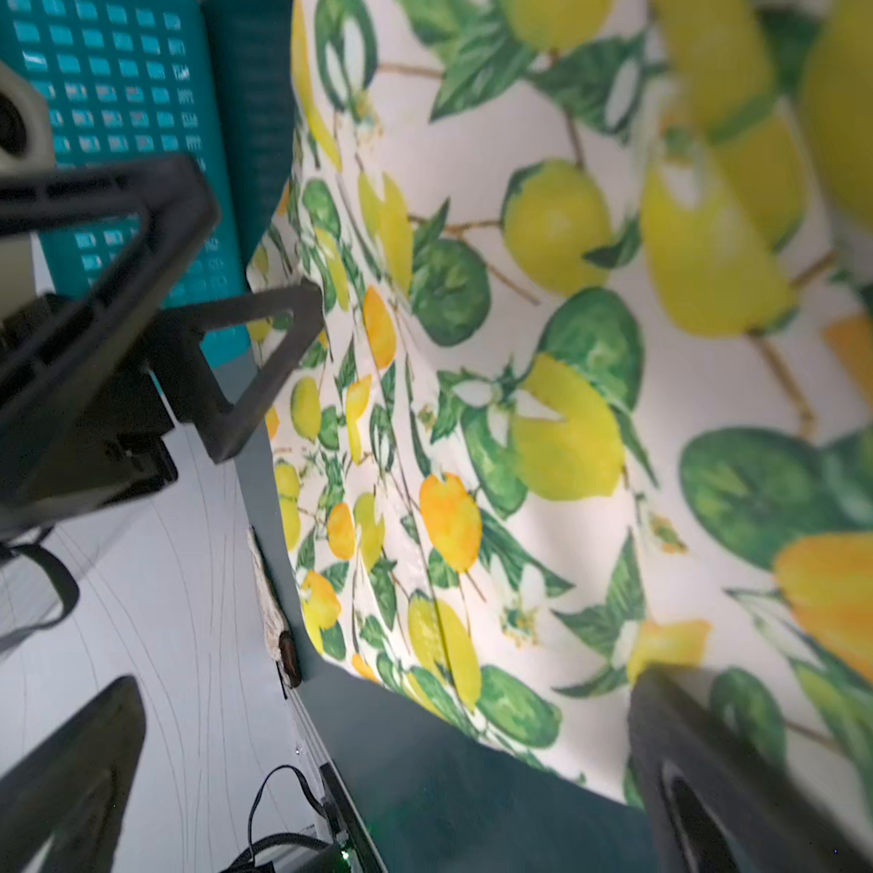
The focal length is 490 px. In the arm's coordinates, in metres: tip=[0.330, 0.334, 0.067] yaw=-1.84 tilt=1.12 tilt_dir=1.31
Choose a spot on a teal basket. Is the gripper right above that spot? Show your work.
Teal basket: pixel (116, 62)
Spot straight below the gripper: (535, 625)
Gap right in the picture ≈ -0.271 m
Gap up in the picture ≈ 0.128 m
Picture right, in the arm's axes = (cos(yaw), sin(yaw)) = (cos(-1.84), sin(-1.84)) = (-0.266, -0.964)
Picture up, in the arm's axes = (-sin(yaw), cos(yaw)) = (0.964, -0.266)
Move = gap right * picture right + gap up * picture up = -0.271 * (-0.266, -0.964) + 0.128 * (0.964, -0.266) = (0.195, 0.227) m
New position = tip + move = (0.330, 0.334) + (0.195, 0.227) = (0.525, 0.561) m
Distance to move = sqrt(0.195^2 + 0.227^2) = 0.299 m
Lined up (within 0.02 m)? 0.299 >= 0.02, so no
